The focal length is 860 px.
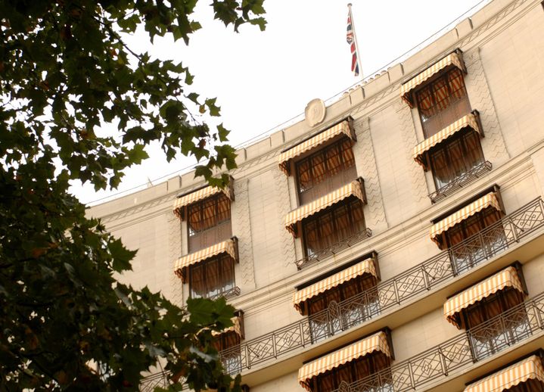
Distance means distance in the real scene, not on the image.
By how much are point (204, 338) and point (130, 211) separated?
2396 cm

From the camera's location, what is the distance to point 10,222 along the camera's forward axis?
888 centimetres

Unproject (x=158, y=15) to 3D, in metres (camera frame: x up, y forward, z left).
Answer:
(1.99, 9.46, 1.25)

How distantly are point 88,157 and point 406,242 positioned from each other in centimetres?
1553

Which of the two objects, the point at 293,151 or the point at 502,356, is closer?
the point at 502,356

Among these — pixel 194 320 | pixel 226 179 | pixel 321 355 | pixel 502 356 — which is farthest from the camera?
pixel 321 355

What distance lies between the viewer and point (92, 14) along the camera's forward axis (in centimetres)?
919

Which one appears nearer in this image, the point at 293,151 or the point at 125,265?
the point at 125,265

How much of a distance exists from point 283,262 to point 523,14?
34.3 feet

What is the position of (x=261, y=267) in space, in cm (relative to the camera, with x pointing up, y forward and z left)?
(-227, 2730, 34)

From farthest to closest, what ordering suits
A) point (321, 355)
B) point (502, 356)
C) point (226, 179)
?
point (321, 355)
point (502, 356)
point (226, 179)

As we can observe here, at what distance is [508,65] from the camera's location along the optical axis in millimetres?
25141

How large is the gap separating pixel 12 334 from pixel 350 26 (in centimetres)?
2864

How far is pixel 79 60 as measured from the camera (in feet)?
31.3

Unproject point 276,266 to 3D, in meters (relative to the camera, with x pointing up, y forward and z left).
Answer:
(-2.20, 27.05, -0.14)

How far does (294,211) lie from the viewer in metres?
27.0

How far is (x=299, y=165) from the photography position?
28828mm

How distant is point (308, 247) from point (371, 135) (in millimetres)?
4133

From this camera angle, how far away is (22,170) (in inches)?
373

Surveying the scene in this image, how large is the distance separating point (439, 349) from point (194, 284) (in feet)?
31.1

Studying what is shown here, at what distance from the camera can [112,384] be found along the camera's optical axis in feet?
24.4

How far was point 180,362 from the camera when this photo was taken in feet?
25.7

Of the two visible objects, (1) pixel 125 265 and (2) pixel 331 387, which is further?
(2) pixel 331 387
